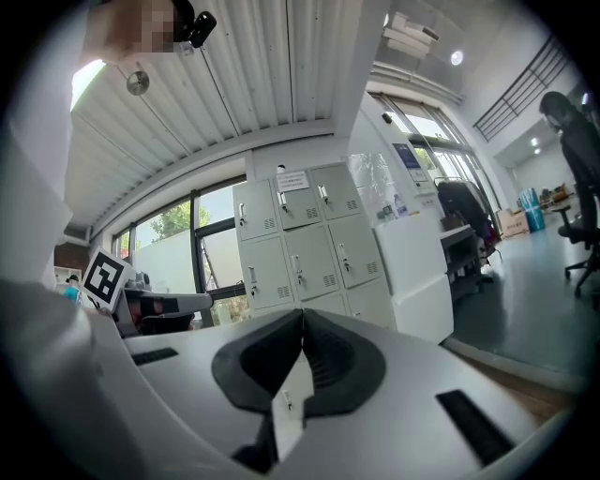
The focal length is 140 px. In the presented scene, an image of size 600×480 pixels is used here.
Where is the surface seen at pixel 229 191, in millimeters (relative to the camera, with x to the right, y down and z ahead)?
(-1022, -678, 1815)

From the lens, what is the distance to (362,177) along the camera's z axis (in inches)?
41.48

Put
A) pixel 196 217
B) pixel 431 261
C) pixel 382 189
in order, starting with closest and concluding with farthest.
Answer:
pixel 431 261
pixel 382 189
pixel 196 217

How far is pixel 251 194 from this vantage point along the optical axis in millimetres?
980

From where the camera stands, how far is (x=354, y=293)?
0.82 m

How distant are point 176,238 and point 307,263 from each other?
7.005 ft

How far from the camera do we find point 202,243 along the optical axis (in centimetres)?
168.2

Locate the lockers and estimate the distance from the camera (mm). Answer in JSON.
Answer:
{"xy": [305, 244], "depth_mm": 894}

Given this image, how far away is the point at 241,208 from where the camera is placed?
3.143ft

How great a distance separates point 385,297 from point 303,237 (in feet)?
2.21

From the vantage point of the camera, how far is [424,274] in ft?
2.60

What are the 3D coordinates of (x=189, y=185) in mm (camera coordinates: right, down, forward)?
(-1646, -804, 1691)

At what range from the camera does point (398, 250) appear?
0.83 m

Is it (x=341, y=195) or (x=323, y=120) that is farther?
(x=323, y=120)

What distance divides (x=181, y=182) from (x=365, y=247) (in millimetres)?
2402

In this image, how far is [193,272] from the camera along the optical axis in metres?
1.54

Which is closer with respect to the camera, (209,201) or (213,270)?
(213,270)

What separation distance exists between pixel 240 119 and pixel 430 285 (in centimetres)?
247.4
